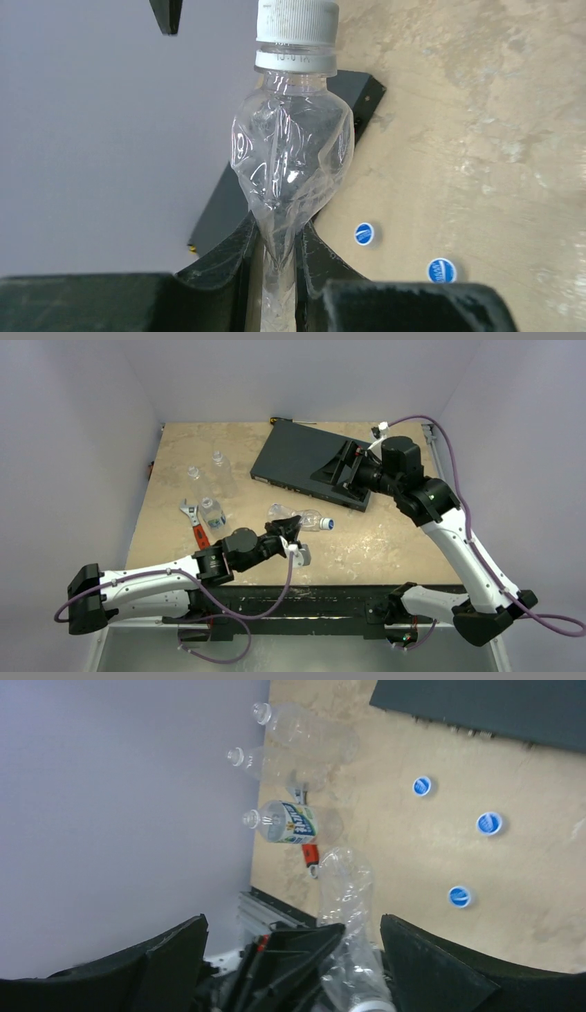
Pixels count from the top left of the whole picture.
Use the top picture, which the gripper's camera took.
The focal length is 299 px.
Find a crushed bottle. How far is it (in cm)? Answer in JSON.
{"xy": [294, 152], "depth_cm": 10.8}
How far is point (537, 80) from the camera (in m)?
0.300
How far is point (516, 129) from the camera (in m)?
0.299
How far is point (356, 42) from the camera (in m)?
0.548
